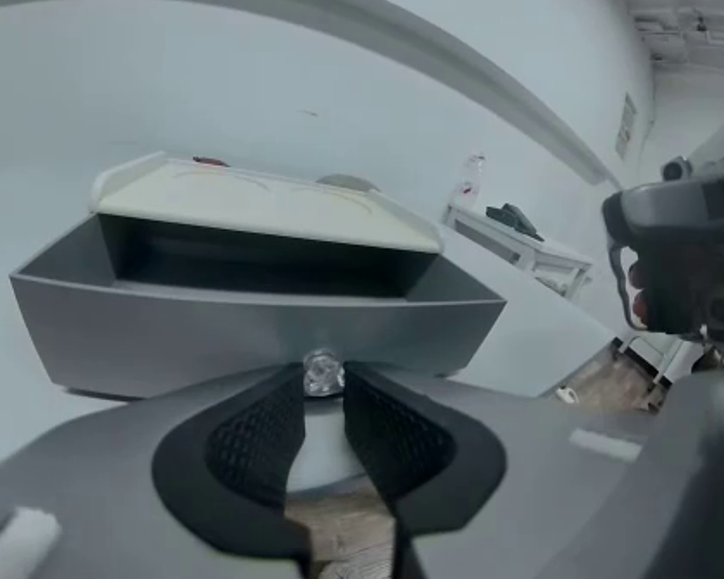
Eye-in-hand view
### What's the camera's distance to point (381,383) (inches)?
Somewhere near 3.9 inches.

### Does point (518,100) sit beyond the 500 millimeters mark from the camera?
yes

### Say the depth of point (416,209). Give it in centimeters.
It's roughly 121.1 centimeters from the lens.

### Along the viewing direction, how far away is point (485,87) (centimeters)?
Estimated at 95.7 centimeters.

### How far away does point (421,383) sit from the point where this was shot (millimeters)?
I'd estimate 96 millimeters.

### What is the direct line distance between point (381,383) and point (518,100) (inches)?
Best guess: 62.8 inches.

